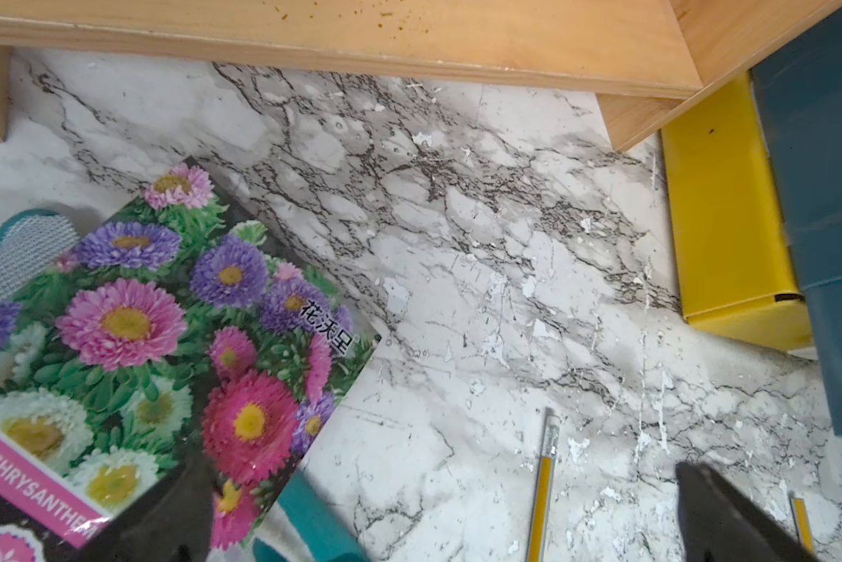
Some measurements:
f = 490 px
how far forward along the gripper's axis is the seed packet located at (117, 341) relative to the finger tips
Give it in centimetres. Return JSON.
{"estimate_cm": 7.0}
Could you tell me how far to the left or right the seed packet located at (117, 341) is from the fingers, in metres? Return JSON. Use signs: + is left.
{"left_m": 0.113}
